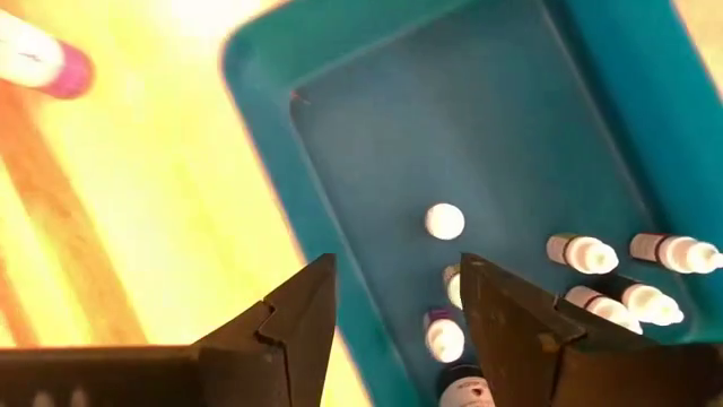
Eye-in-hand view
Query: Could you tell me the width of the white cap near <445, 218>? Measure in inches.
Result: 0.8
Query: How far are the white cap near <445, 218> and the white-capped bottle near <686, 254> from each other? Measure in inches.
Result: 4.4
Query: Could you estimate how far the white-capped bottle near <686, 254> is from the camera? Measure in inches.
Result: 6.7
